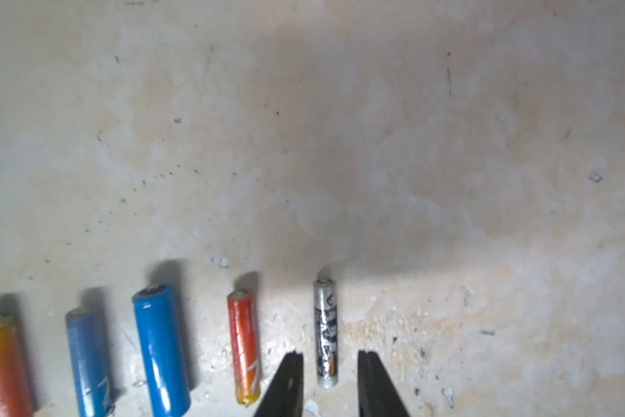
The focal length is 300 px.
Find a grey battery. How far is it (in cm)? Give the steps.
Pixel: (325, 286)
Opposite edges: (324, 279), (328, 387)
Apparent span = sqrt((328 - 324)^2 + (387 - 279)^2) = 108 px
Actual span ≈ 4.5 cm
Distance = focal length * actual span / apparent span = 300 * 4.5 / 108 = 12.5 cm
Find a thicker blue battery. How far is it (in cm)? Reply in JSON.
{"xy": [154, 302], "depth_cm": 11.0}
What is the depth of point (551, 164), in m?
0.138
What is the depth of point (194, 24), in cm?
11.3
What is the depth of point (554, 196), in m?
0.140
